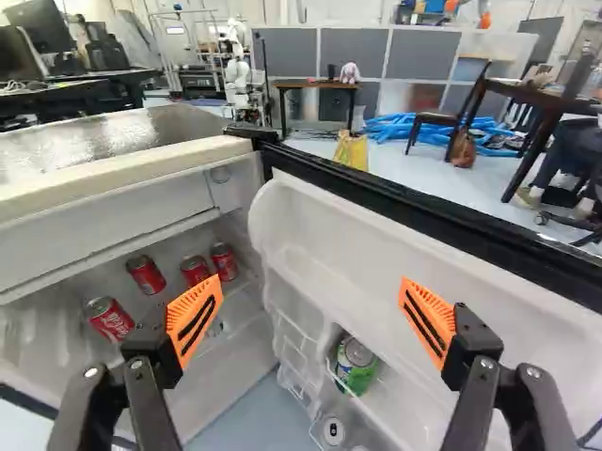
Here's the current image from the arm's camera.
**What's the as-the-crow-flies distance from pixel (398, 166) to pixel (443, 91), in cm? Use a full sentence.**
The direct distance between pixel (398, 166) and pixel (443, 91) works out to 159.0 centimetres.

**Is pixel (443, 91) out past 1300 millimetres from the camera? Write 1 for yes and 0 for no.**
1

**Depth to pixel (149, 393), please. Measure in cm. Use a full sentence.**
The distance between the lens and pixel (149, 393) is 9.1 centimetres.

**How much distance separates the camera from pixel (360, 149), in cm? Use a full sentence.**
The distance between the lens and pixel (360, 149) is 204.5 centimetres.

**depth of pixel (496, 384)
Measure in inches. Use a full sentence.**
Pixel (496, 384) lies at roughly 3.7 inches from the camera.

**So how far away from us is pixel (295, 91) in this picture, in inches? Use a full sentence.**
The z-distance from the camera to pixel (295, 91) is 128.8 inches.

